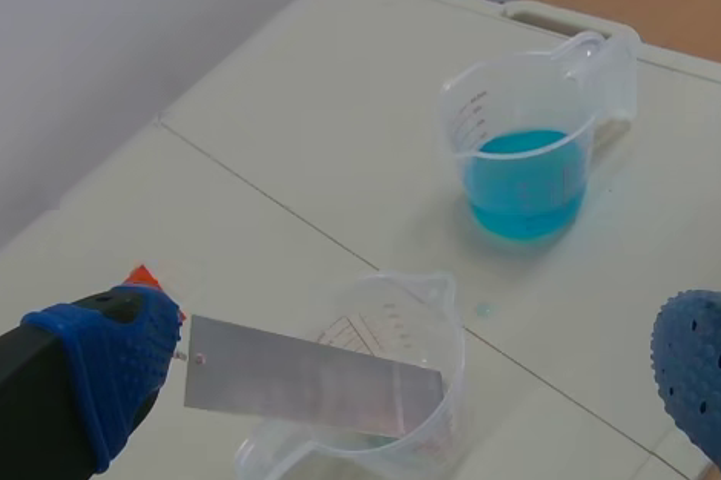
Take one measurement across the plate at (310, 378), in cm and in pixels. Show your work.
Actual size: about 4.2 cm
Opposite edges: (305, 422), (320, 343)
Size in the image = sqrt((320 - 305)^2 + (422 - 343)^2) = 80 px
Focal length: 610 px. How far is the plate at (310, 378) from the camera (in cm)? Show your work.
Depth = focal length * actual size / size in the image = 610 * 4.2 / 80 = 32.0 cm
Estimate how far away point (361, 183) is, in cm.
45.9
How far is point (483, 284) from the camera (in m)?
0.38
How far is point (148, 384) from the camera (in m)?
0.10
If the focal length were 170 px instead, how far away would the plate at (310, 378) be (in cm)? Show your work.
Depth = focal length * actual size / size in the image = 170 * 4.2 / 80 = 8.9 cm
